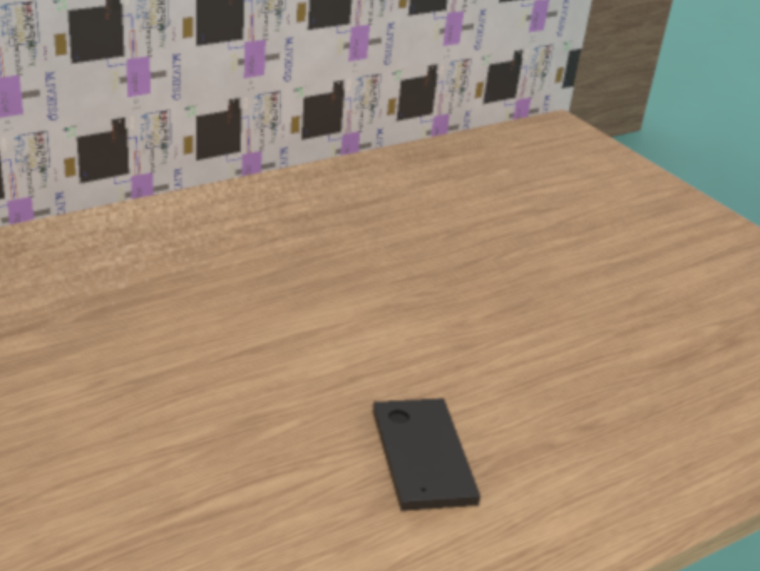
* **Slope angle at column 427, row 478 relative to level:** 0 deg
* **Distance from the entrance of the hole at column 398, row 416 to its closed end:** 0.2 inches
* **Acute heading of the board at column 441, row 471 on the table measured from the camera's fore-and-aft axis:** 15 deg
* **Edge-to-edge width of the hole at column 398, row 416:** 0.8 inches
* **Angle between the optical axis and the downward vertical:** 57 deg
